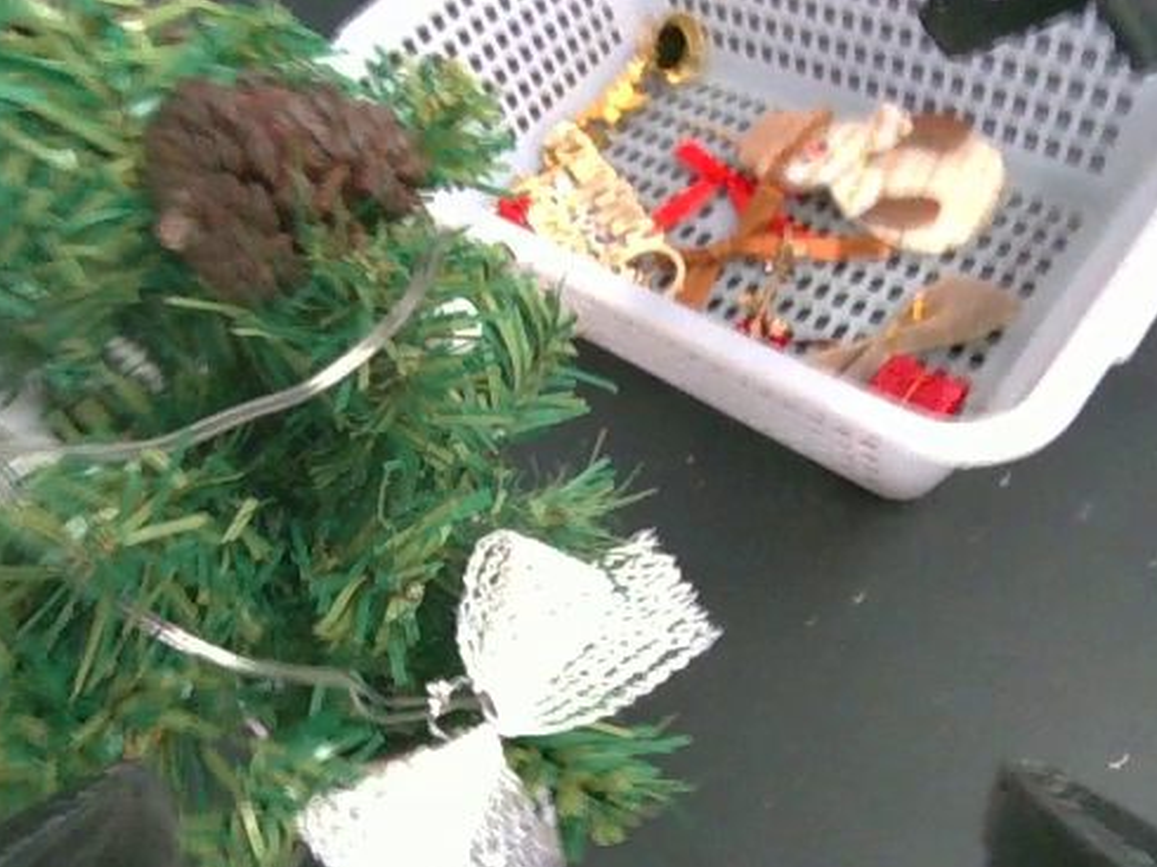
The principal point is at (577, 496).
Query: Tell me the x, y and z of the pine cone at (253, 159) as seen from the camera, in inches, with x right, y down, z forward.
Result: -2.0, -2.1, 5.6
